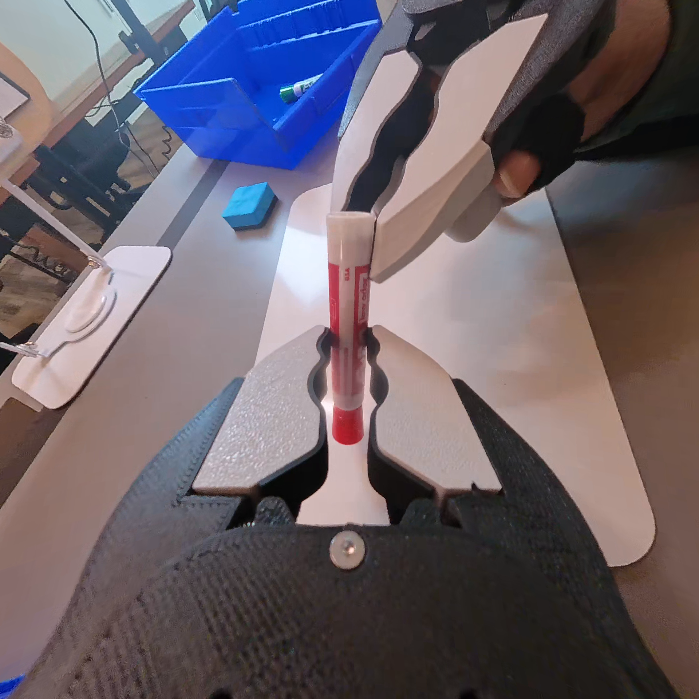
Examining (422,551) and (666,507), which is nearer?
(422,551)

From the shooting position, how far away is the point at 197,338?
288 millimetres

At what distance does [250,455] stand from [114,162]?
2.357 meters

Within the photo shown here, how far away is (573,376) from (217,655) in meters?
0.185

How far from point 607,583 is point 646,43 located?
20.4 centimetres

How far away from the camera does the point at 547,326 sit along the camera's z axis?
0.175 metres

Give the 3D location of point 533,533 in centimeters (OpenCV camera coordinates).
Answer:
(3.5, 3.5, 5.6)

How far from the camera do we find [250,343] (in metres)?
0.259

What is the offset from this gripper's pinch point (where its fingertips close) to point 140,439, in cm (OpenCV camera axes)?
(-18.0, 8.7, 10.9)

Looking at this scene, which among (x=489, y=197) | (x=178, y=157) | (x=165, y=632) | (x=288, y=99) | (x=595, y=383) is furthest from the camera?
(x=178, y=157)

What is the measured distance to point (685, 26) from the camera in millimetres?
127

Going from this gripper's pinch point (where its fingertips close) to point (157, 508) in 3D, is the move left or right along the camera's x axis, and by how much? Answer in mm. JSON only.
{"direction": "left", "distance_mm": 38}

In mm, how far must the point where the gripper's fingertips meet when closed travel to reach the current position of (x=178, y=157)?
614

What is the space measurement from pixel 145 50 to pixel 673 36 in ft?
2.747

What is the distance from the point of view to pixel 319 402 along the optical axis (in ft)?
0.340

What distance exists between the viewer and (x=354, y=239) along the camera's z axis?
0.347 feet

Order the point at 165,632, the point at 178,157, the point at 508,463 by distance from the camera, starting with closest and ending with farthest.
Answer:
the point at 165,632
the point at 508,463
the point at 178,157

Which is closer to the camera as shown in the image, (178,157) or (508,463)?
(508,463)

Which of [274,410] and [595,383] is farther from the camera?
[595,383]

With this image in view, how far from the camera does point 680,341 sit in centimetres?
14.9

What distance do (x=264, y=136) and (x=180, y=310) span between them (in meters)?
0.219

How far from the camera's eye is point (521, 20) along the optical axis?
9.4cm

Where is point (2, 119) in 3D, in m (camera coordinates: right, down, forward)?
(-0.310, -0.205, 0.262)

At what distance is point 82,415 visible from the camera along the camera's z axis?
0.977ft

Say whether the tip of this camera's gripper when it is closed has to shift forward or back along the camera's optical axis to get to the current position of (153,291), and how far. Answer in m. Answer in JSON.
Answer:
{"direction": "forward", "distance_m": 0.214}

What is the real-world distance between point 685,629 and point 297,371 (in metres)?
0.173

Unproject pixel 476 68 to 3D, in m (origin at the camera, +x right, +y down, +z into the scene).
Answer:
(0.043, -0.095, 0.100)
